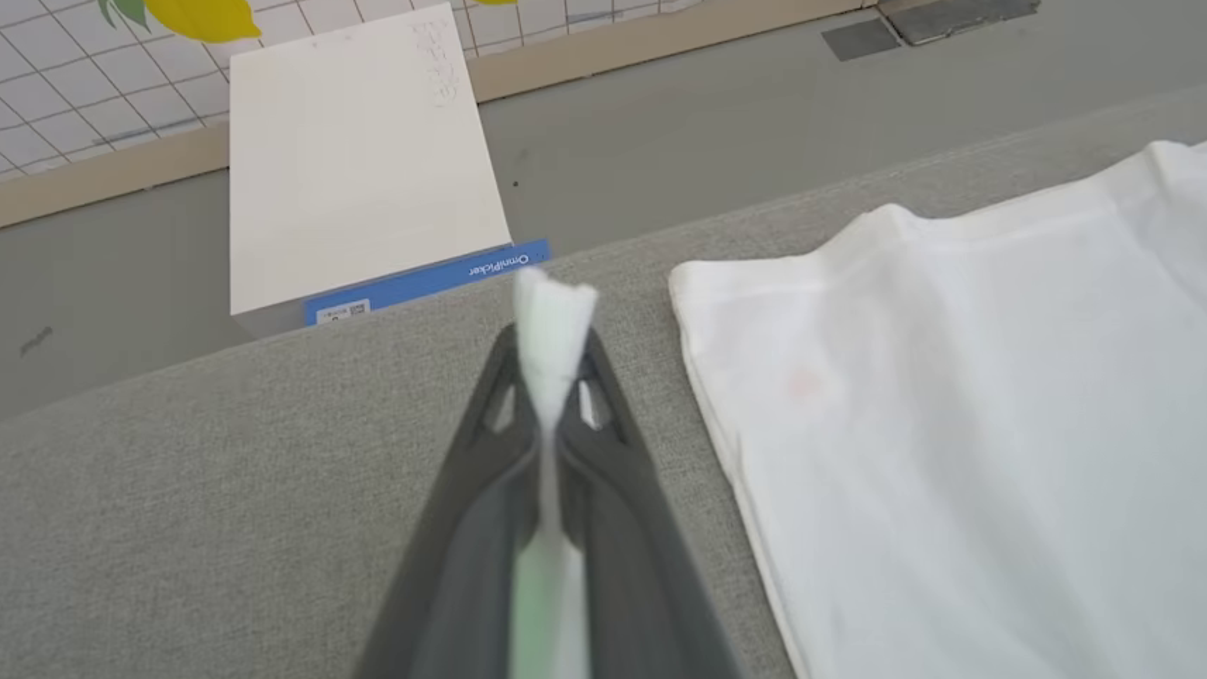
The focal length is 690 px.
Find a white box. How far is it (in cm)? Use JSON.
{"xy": [364, 188], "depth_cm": 56.9}
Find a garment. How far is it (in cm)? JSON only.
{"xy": [1065, 396], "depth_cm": 20.6}
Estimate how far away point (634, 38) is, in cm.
75.3
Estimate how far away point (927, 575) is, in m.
0.186
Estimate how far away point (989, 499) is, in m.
0.193
